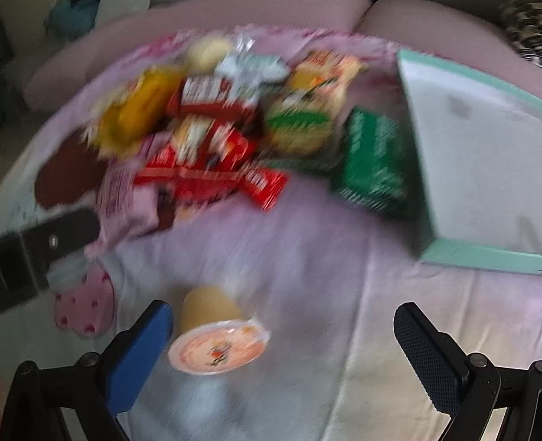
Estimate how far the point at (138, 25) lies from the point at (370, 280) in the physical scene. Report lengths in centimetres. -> around 94.1 cm
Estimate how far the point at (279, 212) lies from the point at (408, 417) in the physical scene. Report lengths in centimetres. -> around 14.9 cm
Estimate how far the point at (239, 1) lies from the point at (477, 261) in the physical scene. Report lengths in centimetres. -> around 76.6 cm
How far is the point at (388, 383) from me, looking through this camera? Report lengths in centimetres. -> around 11.0 cm
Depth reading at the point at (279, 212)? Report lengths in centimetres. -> around 17.6 cm
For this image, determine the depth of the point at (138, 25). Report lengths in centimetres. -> around 60.6 cm
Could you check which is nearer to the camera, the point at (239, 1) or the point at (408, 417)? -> the point at (408, 417)
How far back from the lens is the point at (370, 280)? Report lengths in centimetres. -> around 14.3 cm
